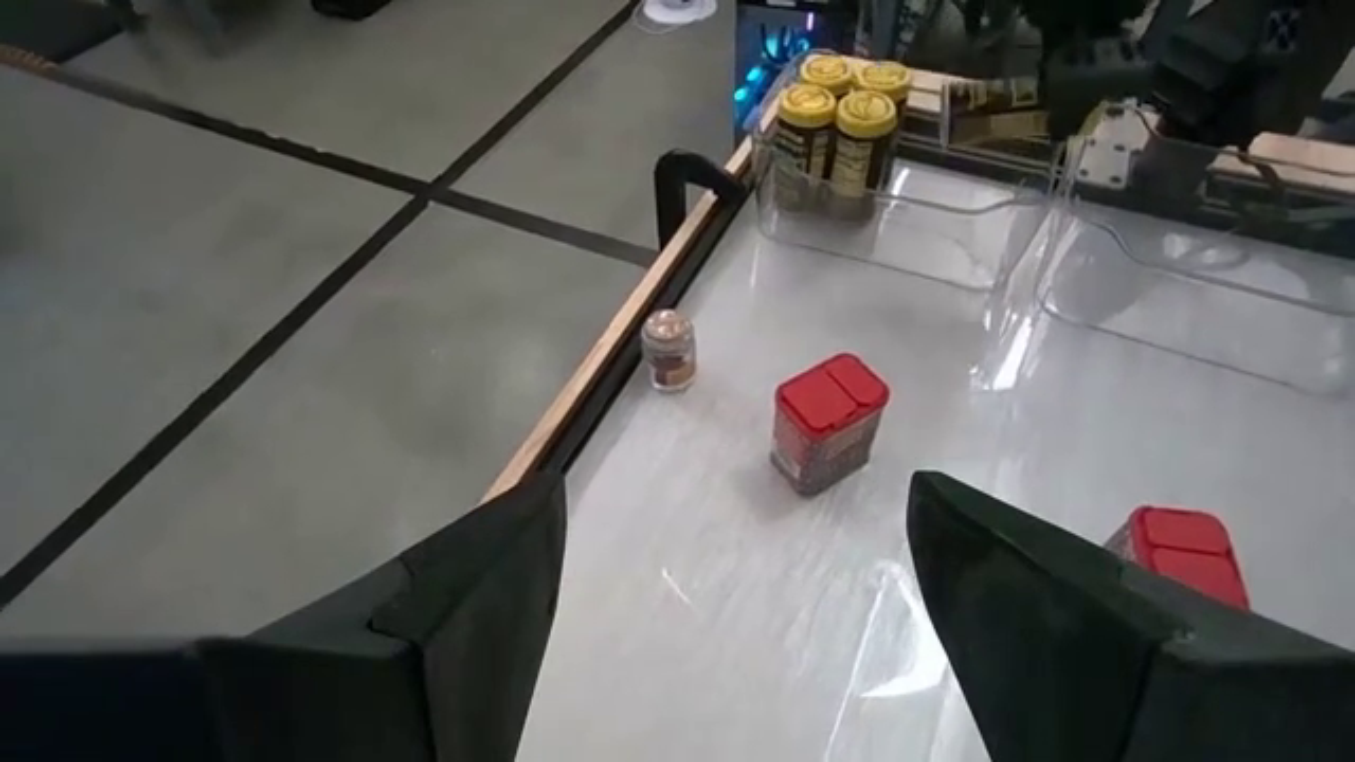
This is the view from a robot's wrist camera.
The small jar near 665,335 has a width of 4.1cm.
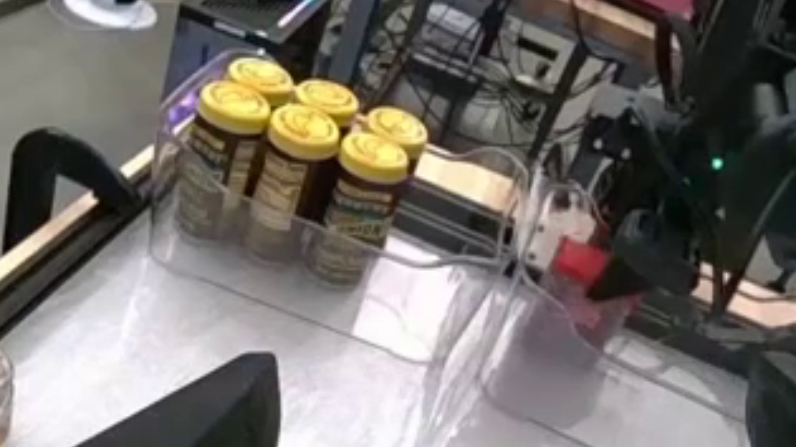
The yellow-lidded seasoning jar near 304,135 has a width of 4.7cm.
